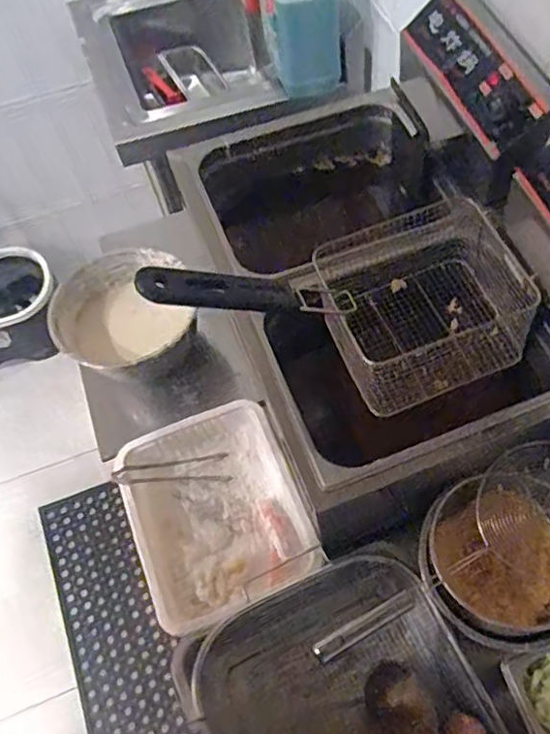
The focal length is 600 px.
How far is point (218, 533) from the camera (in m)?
0.727
